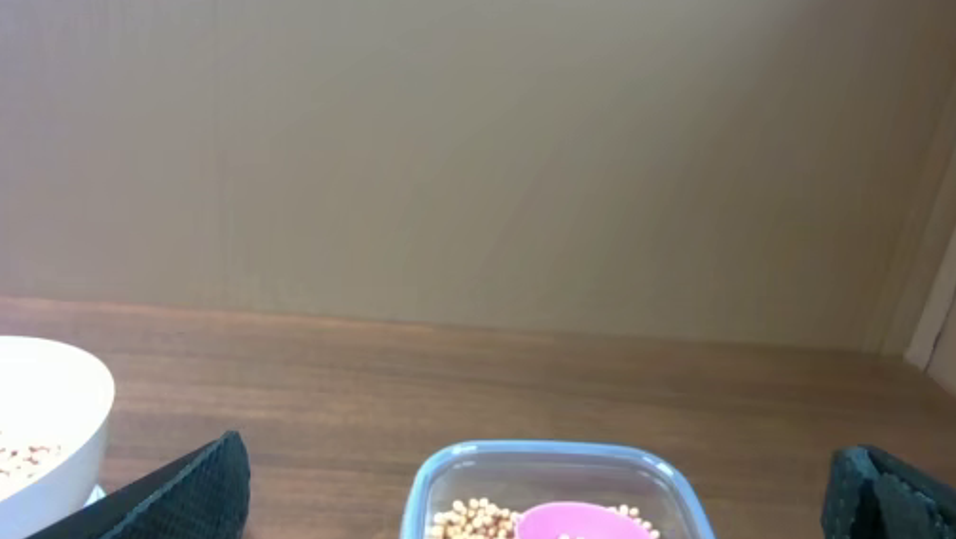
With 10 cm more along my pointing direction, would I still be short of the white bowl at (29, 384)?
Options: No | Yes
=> Yes
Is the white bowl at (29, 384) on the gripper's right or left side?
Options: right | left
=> left
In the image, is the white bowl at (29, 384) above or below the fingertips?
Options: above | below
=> above
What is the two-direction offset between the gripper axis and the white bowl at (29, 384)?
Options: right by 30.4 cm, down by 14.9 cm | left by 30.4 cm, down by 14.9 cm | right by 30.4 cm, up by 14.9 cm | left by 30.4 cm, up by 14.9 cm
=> left by 30.4 cm, down by 14.9 cm
